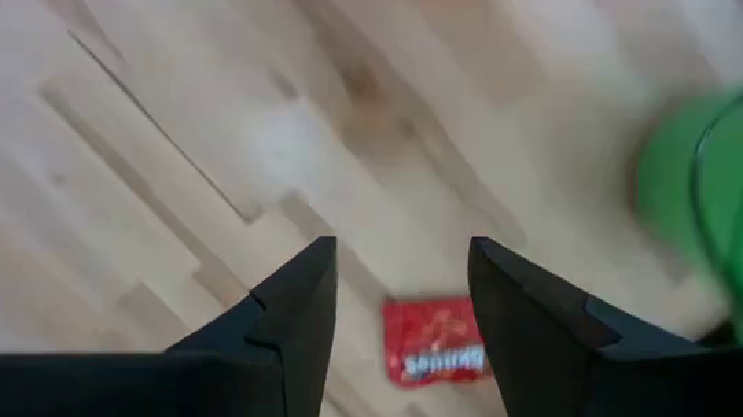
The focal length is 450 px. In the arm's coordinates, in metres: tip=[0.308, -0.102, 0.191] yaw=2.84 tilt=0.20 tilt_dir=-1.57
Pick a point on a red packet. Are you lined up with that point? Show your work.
Red packet: at (433, 343)
Where the gripper would land: (406, 165)
Error right in the image ~ 0.020 m
Error up in the image ~ -0.128 m
Image right, in the arm's axes = (cos(yaw), sin(yaw)) = (cos(2.84), sin(2.84)) = (-0.955, 0.297)
Image up, in the arm's axes = (-sin(yaw), cos(yaw)) = (-0.297, -0.955)
Move = error right * image right + error up * image up = 0.020 * (-0.955, 0.297) + (-0.128) * (-0.297, -0.955) = (0.019, 0.128) m
Target = tip + move = (0.308, -0.102) + (0.019, 0.128) = (0.327, 0.026) m
Distance to move = sqrt(0.019**2 + 0.128**2) = 0.129 m
Lined up (within 0.02 m)? 0.129 >= 0.02, so no
